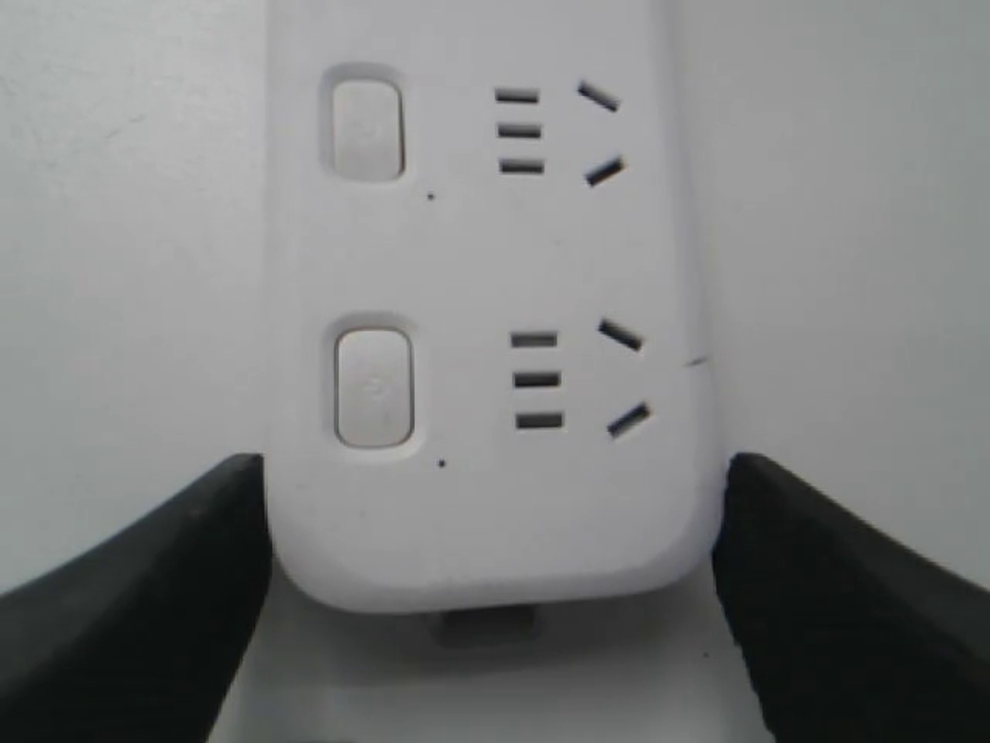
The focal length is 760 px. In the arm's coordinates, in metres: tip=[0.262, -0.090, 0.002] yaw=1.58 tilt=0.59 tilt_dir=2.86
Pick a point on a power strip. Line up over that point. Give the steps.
Power strip: pixel (492, 417)
Spot straight below the gripper: (502, 540)
Offset right in the image ≈ -0.004 m
Offset up in the image ≈ 0.018 m
Image right, in the arm's axes = (cos(yaw), sin(yaw)) = (cos(1.58), sin(1.58)) = (-0.009, 1.000)
Image up, in the arm's axes = (-sin(yaw), cos(yaw)) = (-1.000, -0.009)
Move = offset right × image right + offset up × image up = -0.004 × (-0.009, 1.000) + 0.018 × (-1.000, -0.009) = (-0.018, -0.004) m
New position = tip + move = (0.262, -0.090) + (-0.018, -0.004) = (0.244, -0.094) m
Distance to move = √((-0.018)² + (-0.004)²) = 0.018 m
Lined up already (within 0.02 m)? 0.018 < 0.02, so yes
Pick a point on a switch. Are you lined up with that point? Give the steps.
Switch: pixel (373, 356)
Spot straight below the gripper: (502, 540)
Offset right in the image ≈ -0.022 m
Offset up in the image ≈ 0.027 m
Image right, in the arm's axes = (cos(yaw), sin(yaw)) = (cos(1.58), sin(1.58)) = (-0.009, 1.000)
Image up, in the arm's axes = (-sin(yaw), cos(yaw)) = (-1.000, -0.009)
Move = offset right × image right + offset up × image up = -0.022 × (-0.009, 1.000) + 0.027 × (-1.000, -0.009) = (-0.027, -0.022) m
New position = tip + move = (0.262, -0.090) + (-0.027, -0.022) = (0.235, -0.112) m
Distance to move = √((-0.027)² + (-0.022)²) = 0.035 m
Lined up (within 0.02 m)? 0.035 ≥ 0.02, so no
